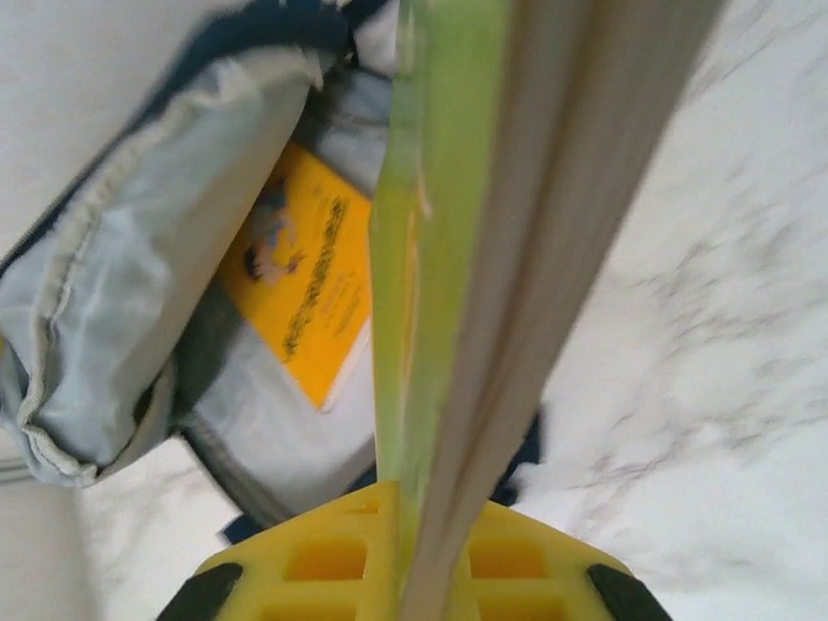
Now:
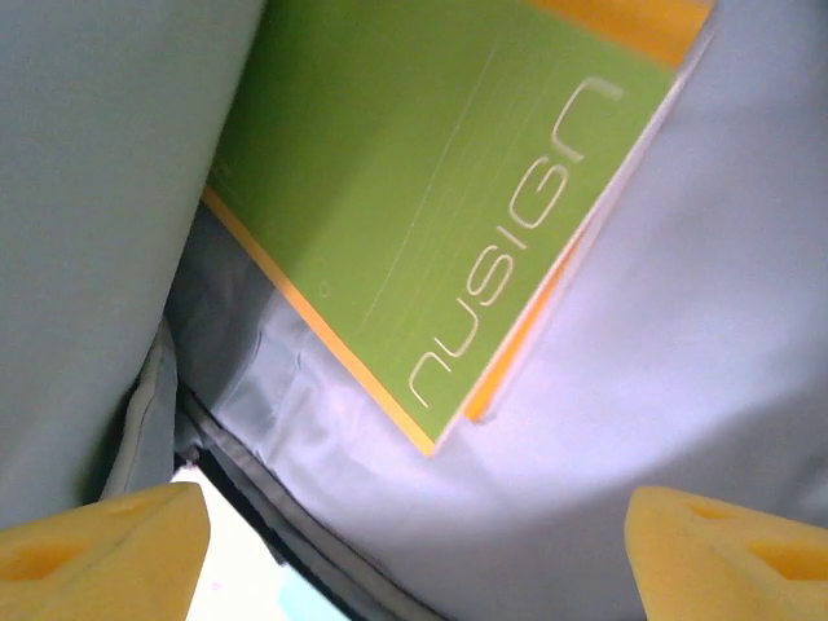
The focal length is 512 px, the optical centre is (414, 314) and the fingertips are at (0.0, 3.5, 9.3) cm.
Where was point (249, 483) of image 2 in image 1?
[209, 449]
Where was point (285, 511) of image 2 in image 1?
[225, 466]
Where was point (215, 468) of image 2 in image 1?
[190, 439]
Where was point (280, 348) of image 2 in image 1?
[236, 370]
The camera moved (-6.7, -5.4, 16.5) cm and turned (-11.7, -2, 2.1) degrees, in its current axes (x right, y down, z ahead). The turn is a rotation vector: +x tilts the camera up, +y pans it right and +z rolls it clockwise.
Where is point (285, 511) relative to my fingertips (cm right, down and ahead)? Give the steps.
Match in image 1: (225, 466)
Lens distortion: small
Without the rotation = (225, 466) rotated by (11.7, 2, -2.1) degrees = (256, 362)
Parallax in y = 362 − 511 = -149 px
Pixels from centre = 362 − 314 = 48 px
Depth = (focal length × move down − pixels from centre × move ahead) ÷ parallax = (512 × (-5.4) − 48 × 16.5) ÷ (-149) = (-2764.8 − 792) ÷ (-149) = -3556.8 ÷ (-149) = 23.9 cm
Right of the camera = (x − centre x) × depth ÷ focal length = (285 − 414) × 23.9 ÷ 512 = -6.0 cm
Down from the camera = (y − centre y) × depth ÷ focal length = (511 − 314) × 23.9 ÷ 512 = 9.2 cm
From the fingertips = (right, down, depth) − fingertips = (-6.0, 9.2, 23.9) − (0.0, 3.5, 9.3) = (-6.0, 5.7, 14.6) cm
If I closed now, would that point be between the fingertips? no
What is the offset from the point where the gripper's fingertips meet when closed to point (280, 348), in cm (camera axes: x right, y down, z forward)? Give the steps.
Match in image 1: (236, 370)
Lens distortion: small
Without the rotation = (236, 370) rotated by (11.7, 2, -2.1) degrees = (257, 271)
Parallax in y = 271 − 348 = -77 px
Pixels from centre = 271 − 314 = -43 px
Depth = (focal length × move down − pixels from centre × move ahead) ÷ parallax = (512 × (-5.4) − (-43) × 16.5) ÷ (-77) = (-2764.8 − (-709.5)) ÷ (-77) = -2055.3 ÷ (-77) = 26.7 cm
Right of the camera = (x − centre x) × depth ÷ focal length = (280 − 414) × 26.7 ÷ 512 = -7.0 cm
Down from the camera = (y − centre y) × depth ÷ focal length = (348 − 314) × 26.7 ÷ 512 = 1.8 cm
From the fingertips = (right, down, depth) − fingertips = (-7.0, 1.8, 26.7) − (0.0, 3.5, 9.3) = (-7.0, -1.7, 17.4) cm
If I closed now, would that point be between the fingertips? no
